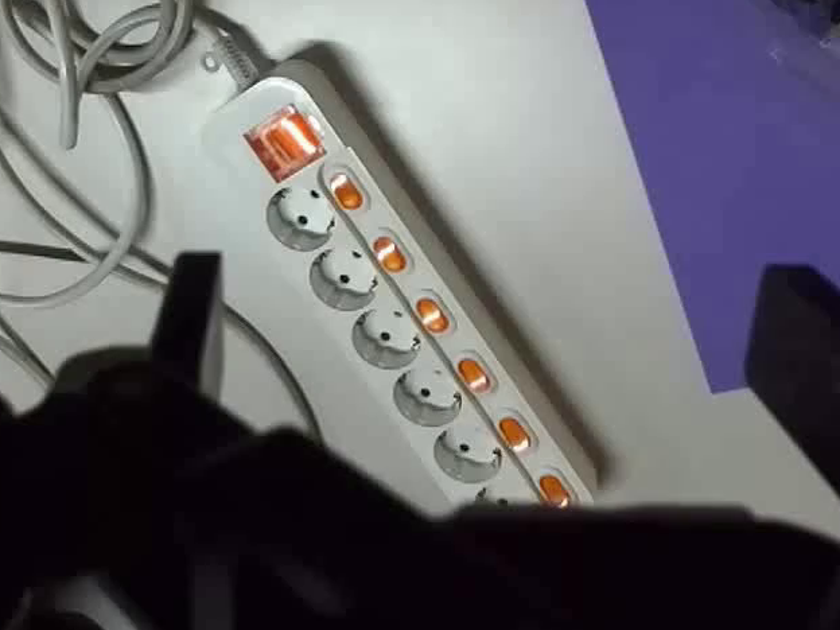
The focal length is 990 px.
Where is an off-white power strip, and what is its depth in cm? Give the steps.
Position in the image: (384, 294)
Opposite edges: (340, 348), (456, 267)
Span in the image = sqrt((456 - 340)^2 + (348 - 267)^2) = 141 px
True span: about 7.9 cm
Distance = focal length * true span / span in the image = 990 * 7.9 / 141 = 55.5 cm
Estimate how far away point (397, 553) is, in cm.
8.2
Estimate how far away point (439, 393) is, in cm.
55.5
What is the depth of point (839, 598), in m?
0.075
